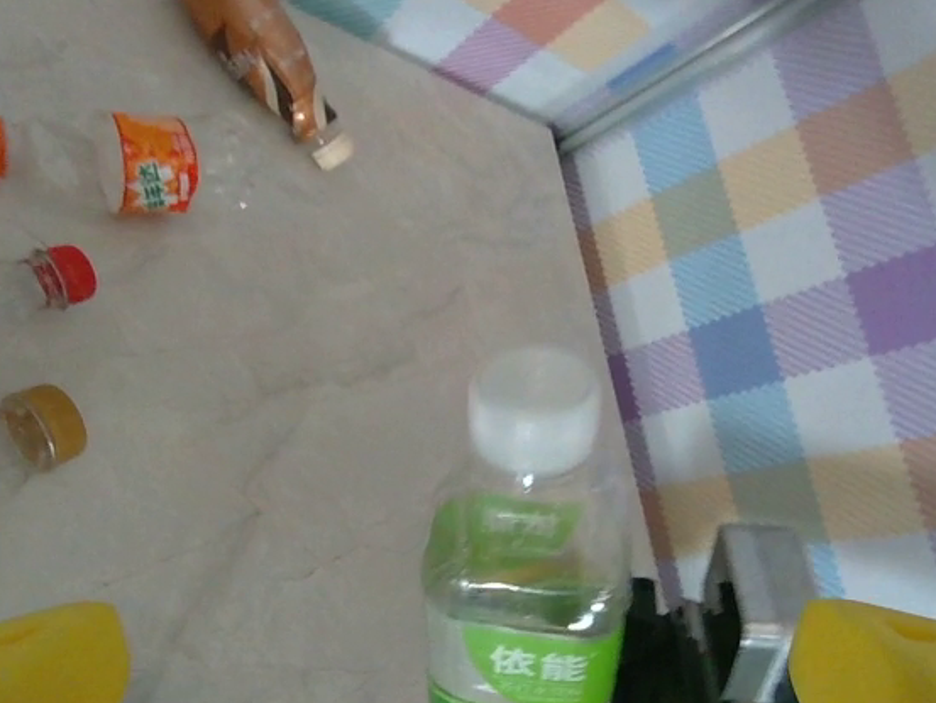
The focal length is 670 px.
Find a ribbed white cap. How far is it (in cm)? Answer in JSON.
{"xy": [535, 398], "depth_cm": 15.5}
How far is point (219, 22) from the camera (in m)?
0.459
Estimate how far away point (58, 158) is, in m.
0.354
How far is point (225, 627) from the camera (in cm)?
38.6
